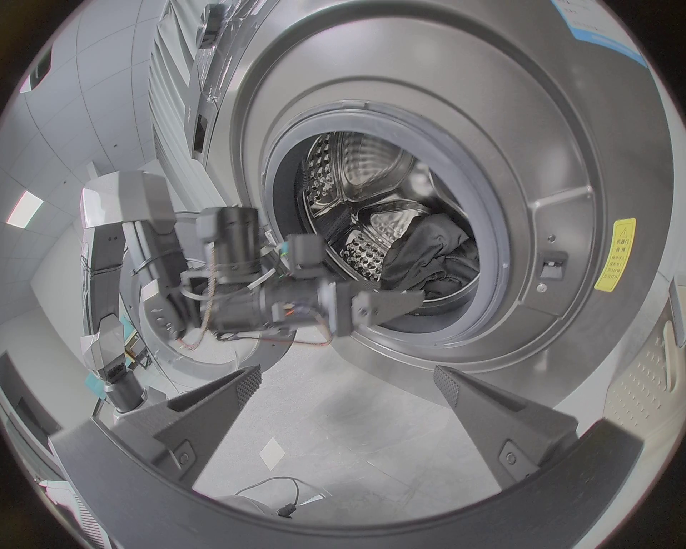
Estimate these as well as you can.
**Tell me by how much the surface at 397,434 is farther from the camera than the surface at 473,185. In centimetres, please.**
28.8

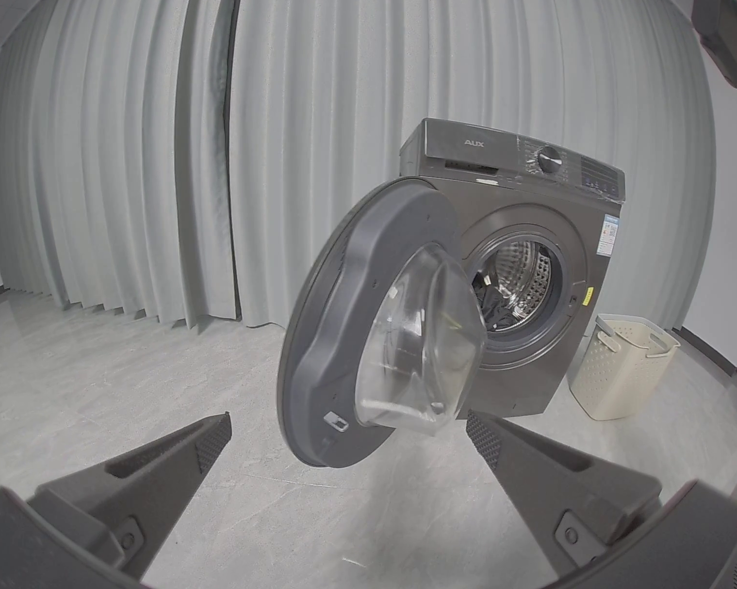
**Tell me by how much the surface at 238,73 is farther from the camera than the surface at 409,497. In centimetres, please.**
18.5

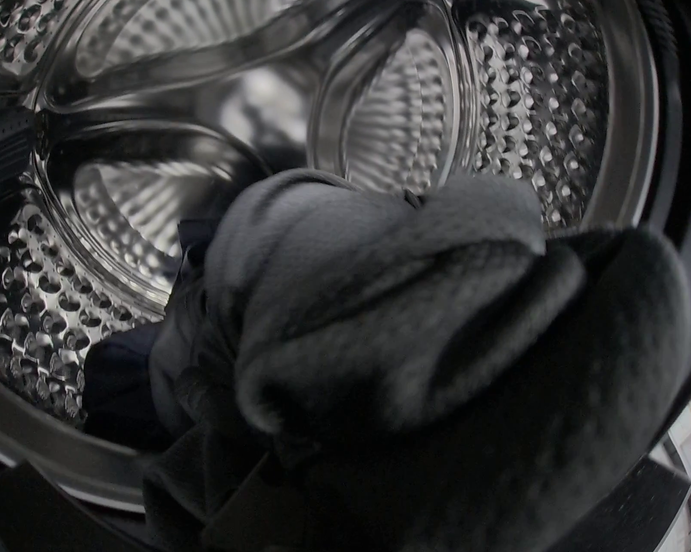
**Tell me by how much the surface at 139,273 is farther from the camera than the surface at 228,153. In centimetres, please.**
3.6

